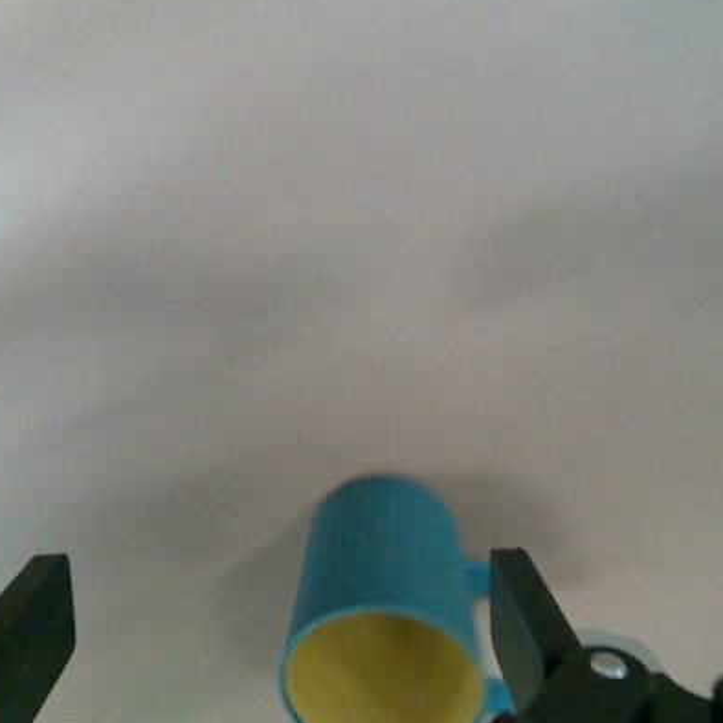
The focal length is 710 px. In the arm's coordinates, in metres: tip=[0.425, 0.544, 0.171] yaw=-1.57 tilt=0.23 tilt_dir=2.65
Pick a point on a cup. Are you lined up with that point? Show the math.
Cup: at (369, 672)
Spot straight below the gripper: (343, 314)
Offset right in the picture ≈ 0.016 m
Offset up in the picture ≈ -0.144 m
Picture right, in the arm's axes = (cos(yaw), sin(yaw)) = (cos(-1.57), sin(-1.57)) = (0.001, -1.000)
Picture up, in the arm's axes = (-sin(yaw), cos(yaw)) = (1.000, 0.001)
Move = offset right × picture right + offset up × picture up = 0.016 × (0.001, -1.000) + (-0.144) × (1.000, 0.001) = (-0.144, -0.016) m
New position = tip + move = (0.425, 0.544) + (-0.144, -0.016) = (0.281, 0.528) m
Distance to move = √((-0.144)² + (-0.016)²) = 0.145 m
Lined up (within 0.02 m)? 0.145 ≥ 0.02, so no
